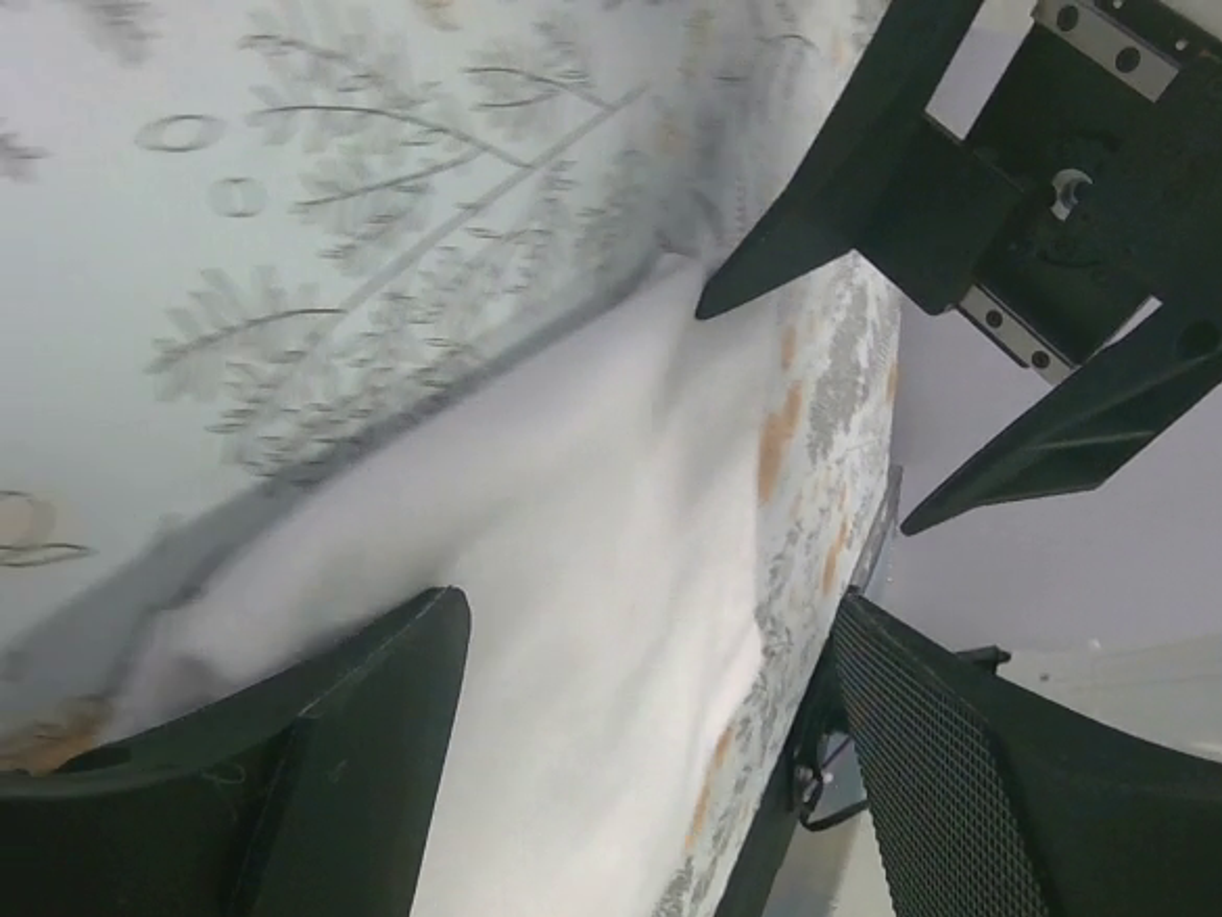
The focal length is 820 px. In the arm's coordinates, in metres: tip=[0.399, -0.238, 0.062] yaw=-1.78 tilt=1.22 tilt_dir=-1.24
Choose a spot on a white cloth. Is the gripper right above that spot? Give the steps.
White cloth: pixel (581, 496)
Where the gripper would land: (432, 563)
Gap right in the picture ~ 0.058 m
Gap up in the picture ~ -0.005 m (measured in the arm's xy plane; from this camera angle, the point appears above the landing spot)
Picture right, in the arm's axes = (cos(yaw), sin(yaw)) = (cos(-1.78), sin(-1.78)) = (-0.208, -0.978)
Picture up, in the arm's axes = (-sin(yaw), cos(yaw)) = (0.978, -0.208)
Move = gap right * picture right + gap up * picture up = 0.058 * (-0.208, -0.978) + (-0.005) * (0.978, -0.208) = (-0.017, -0.056) m
Goal = tip + move = (0.399, -0.238) + (-0.017, -0.056) = (0.382, -0.294) m
Distance to move = sqrt((-0.017)**2 + (-0.056)**2) = 0.059 m
Lined up (within 0.02 m)? 0.059 >= 0.02, so no
